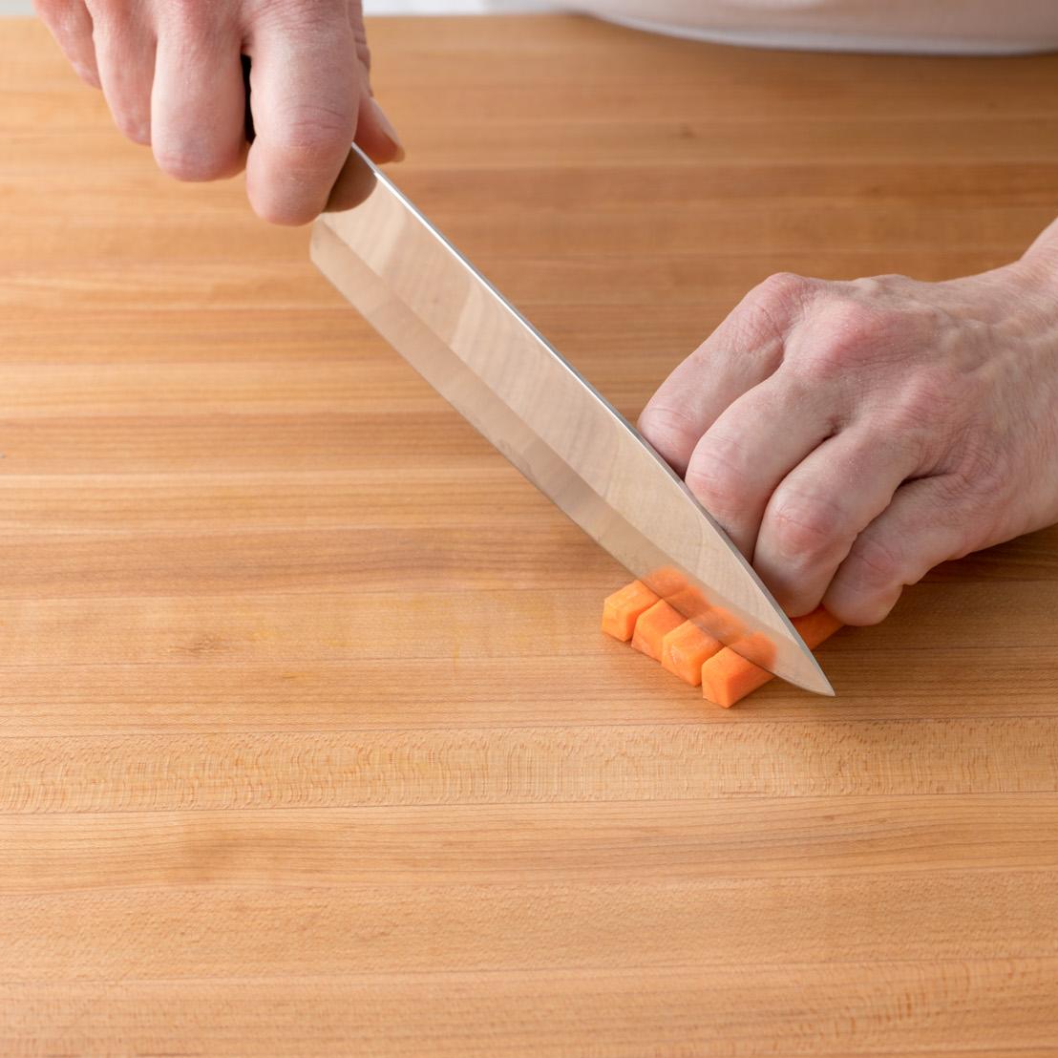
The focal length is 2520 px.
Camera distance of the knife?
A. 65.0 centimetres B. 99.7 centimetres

A.

